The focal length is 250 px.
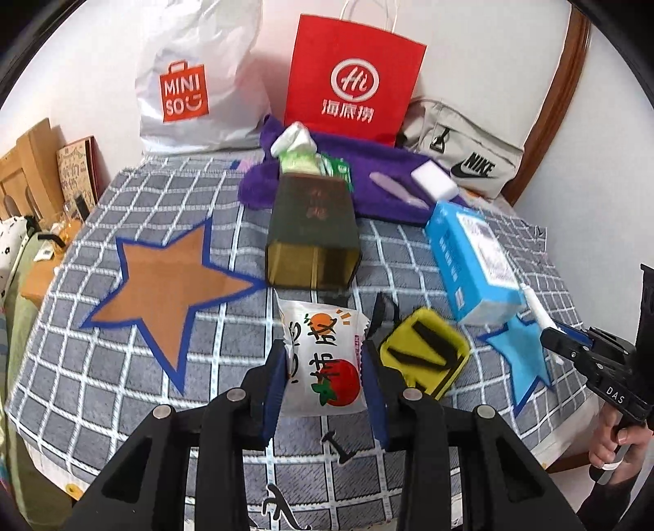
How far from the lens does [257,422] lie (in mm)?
69

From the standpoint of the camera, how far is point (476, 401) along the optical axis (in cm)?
20.1

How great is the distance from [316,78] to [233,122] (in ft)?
0.54

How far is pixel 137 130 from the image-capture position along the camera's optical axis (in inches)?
16.27

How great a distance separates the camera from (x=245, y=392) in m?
0.08

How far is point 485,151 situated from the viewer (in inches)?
16.56

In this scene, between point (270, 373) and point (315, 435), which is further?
point (315, 435)

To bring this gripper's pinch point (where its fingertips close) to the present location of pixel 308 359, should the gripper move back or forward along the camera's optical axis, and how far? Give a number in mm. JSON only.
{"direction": "back", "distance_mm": 20}

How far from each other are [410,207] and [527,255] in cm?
32.4

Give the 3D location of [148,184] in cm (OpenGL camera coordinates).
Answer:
(-26.1, 14.8, -28.8)

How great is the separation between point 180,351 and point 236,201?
0.20m

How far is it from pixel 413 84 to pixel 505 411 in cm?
52.8

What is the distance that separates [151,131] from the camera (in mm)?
303

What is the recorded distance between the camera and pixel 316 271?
22.0 centimetres

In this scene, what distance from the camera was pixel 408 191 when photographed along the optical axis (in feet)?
1.27

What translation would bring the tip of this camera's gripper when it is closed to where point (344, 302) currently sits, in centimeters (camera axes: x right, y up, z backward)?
(2.1, 1.7, -11.1)

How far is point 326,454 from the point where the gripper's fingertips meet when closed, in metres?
0.10

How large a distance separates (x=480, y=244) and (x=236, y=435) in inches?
12.07

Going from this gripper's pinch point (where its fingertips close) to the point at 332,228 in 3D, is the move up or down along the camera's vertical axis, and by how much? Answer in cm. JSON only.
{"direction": "up", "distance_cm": 8.2}

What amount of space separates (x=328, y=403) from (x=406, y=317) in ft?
0.50

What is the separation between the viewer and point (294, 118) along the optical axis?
1.290 ft

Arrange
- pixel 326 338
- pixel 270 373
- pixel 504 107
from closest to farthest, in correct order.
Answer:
pixel 270 373, pixel 326 338, pixel 504 107

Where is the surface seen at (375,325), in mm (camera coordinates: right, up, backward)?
(49, -39, -230)

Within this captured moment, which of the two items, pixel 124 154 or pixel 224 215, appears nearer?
pixel 224 215

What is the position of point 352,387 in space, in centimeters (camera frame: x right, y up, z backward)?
(1.3, -4.8, -10.8)

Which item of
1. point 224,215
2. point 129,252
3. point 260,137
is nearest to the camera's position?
point 129,252

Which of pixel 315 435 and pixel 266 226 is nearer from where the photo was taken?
pixel 315 435
